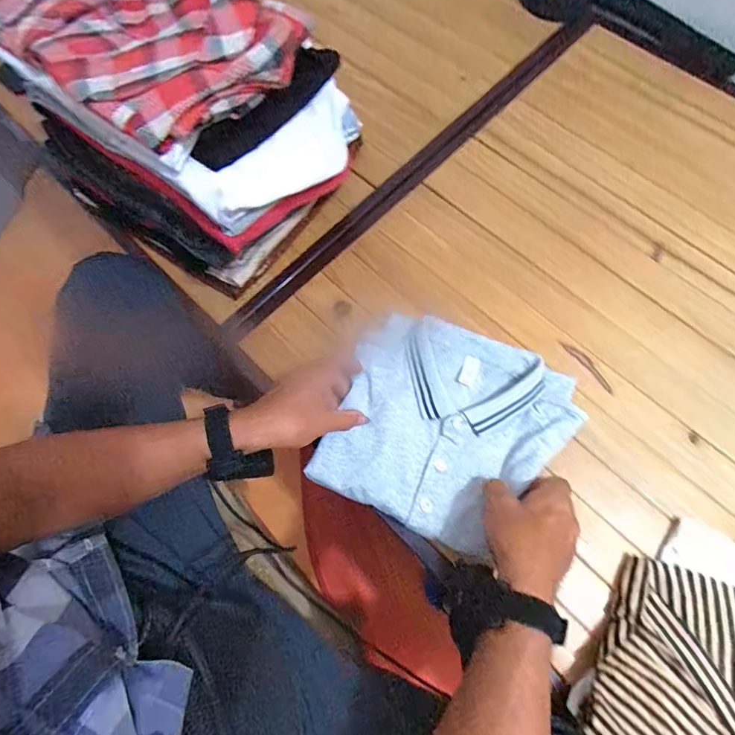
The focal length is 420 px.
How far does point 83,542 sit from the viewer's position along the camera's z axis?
0.345 m

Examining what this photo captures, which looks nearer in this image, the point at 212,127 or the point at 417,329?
the point at 212,127

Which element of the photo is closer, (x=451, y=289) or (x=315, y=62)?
(x=315, y=62)

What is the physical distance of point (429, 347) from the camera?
19.79 inches

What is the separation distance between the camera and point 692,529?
440 millimetres

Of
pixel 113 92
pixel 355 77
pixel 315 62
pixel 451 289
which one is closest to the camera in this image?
pixel 113 92

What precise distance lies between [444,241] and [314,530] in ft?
2.015

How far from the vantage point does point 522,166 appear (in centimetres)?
61.7

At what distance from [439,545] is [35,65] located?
59.9cm

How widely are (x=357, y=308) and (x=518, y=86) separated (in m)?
0.443

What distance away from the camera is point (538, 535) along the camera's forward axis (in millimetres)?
358

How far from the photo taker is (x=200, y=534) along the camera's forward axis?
43.6 cm

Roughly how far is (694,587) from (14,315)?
168.4cm

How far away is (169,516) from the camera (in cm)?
43.0

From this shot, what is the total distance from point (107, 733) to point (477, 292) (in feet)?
1.897

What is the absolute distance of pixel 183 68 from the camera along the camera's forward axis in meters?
0.372

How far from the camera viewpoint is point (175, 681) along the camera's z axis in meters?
0.273

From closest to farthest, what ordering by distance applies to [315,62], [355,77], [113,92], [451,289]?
[113,92] < [315,62] < [451,289] < [355,77]

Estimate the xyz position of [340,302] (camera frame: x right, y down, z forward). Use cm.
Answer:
(-3.6, -8.4, 54.9)

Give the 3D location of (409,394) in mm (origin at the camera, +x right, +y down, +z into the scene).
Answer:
(48, 32, 487)

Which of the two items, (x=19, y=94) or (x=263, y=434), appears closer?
(x=263, y=434)

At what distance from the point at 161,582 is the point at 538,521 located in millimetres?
353

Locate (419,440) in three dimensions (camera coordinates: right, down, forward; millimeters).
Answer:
(58, 82, 468)
